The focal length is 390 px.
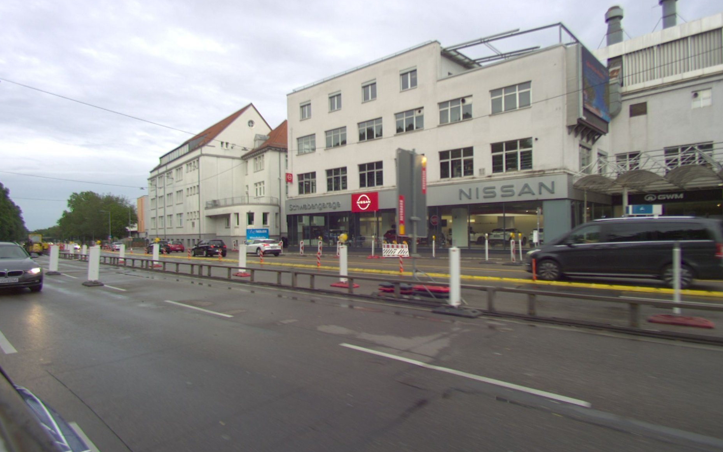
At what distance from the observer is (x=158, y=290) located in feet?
37.3

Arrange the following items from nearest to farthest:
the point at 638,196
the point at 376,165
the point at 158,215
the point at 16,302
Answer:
the point at 16,302 < the point at 638,196 < the point at 376,165 < the point at 158,215

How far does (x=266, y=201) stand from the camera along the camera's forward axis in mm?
53535

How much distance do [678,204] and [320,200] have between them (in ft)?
100

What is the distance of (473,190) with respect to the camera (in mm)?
29036

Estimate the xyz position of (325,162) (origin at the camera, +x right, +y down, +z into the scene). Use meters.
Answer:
(-3.68, -6.22, 39.00)

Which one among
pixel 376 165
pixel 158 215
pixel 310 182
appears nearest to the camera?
pixel 376 165

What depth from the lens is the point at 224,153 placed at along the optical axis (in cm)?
5796

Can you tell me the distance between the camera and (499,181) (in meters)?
28.0

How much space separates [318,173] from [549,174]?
21864mm

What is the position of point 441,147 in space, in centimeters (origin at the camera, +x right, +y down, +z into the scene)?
(635, -607, 3092)

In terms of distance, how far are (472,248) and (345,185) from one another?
14.4 meters

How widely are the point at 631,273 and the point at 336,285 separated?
27.9 ft

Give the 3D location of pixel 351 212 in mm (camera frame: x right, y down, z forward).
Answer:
(-918, -1267, 36253)

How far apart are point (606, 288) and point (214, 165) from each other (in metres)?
55.2

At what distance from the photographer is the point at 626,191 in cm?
3011

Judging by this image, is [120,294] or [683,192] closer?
[120,294]

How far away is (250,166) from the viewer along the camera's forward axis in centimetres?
5818

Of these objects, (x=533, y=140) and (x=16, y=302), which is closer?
(x=16, y=302)

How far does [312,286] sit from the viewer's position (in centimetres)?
1227

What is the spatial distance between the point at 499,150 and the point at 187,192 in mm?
49336

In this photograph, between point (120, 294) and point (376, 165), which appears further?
point (376, 165)

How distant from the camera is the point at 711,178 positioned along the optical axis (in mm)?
26554
